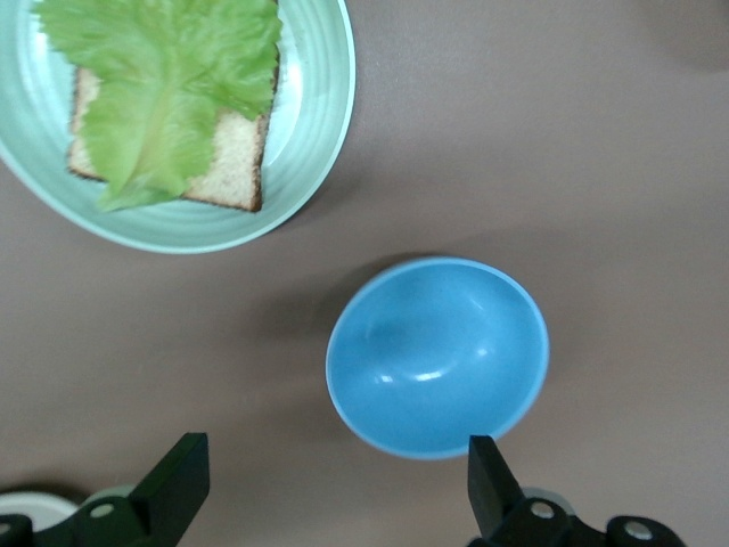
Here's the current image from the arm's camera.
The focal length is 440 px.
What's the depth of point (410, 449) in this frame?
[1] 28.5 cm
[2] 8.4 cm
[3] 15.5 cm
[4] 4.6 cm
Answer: 1
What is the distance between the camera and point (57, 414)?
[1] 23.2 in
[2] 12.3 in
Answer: 2
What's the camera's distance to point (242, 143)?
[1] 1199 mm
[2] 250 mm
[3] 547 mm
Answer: 2
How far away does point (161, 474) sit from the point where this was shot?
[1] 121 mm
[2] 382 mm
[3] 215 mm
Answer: 1
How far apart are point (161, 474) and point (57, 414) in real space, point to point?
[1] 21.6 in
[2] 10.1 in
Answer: 2
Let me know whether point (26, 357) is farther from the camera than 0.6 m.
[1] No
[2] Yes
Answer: 1
